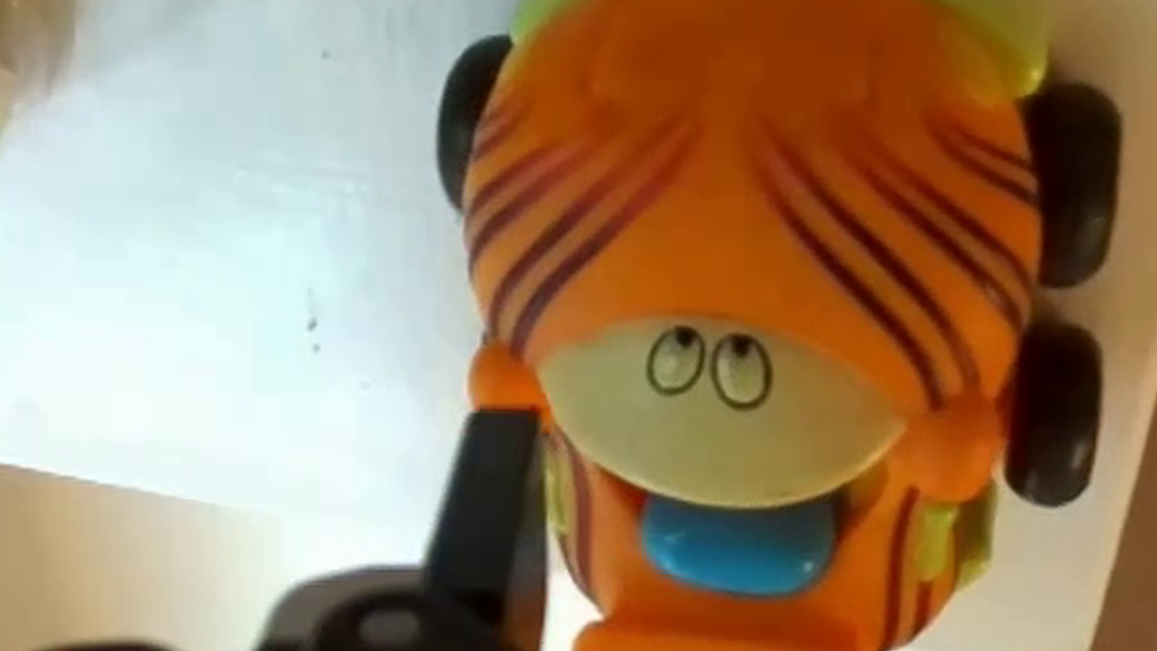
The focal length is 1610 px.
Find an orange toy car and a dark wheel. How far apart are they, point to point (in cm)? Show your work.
Orange toy car: at (775, 172), depth ≈ 19.5 cm
Dark wheel: at (1059, 359), depth ≈ 24.3 cm
Gap across the image ≈ 5.2 cm
Depth gap = 24.3 - 19.5 = 4.8 cm
Distance = √(gap across the image² + depth gap²) = √(5.2² + 4.8²) = 7.1 cm
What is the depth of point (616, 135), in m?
0.199
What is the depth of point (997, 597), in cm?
30.0
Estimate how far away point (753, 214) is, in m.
0.196
